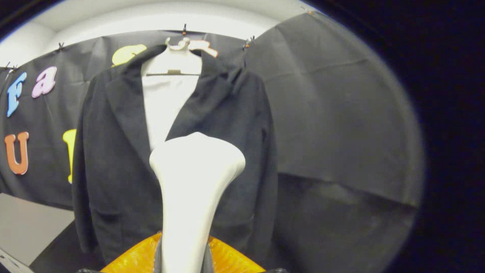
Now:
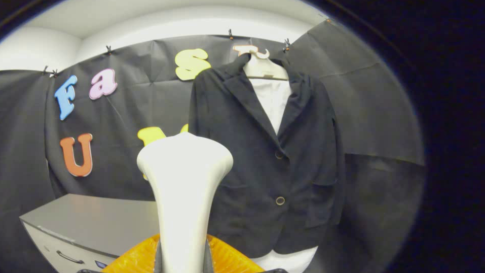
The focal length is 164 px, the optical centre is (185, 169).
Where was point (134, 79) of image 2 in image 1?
[70, 78]
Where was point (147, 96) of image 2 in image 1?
[78, 96]
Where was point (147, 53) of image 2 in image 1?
[90, 50]
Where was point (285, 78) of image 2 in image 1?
[196, 73]
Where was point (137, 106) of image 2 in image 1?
[66, 107]
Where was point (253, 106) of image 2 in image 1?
[130, 113]
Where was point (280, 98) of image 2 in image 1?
[176, 100]
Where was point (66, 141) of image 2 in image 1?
[9, 139]
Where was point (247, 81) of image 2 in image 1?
[136, 80]
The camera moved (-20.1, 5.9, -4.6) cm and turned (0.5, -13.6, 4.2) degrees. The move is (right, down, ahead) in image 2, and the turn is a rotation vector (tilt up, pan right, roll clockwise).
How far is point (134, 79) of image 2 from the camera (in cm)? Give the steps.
In image 1: (70, 78)
Lens distortion: too large to triangulate
Depth by eye ≈ 68.4 cm
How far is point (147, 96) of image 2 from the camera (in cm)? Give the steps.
In image 1: (78, 96)
Lens distortion: too large to triangulate
Depth by eye ≈ 70.5 cm
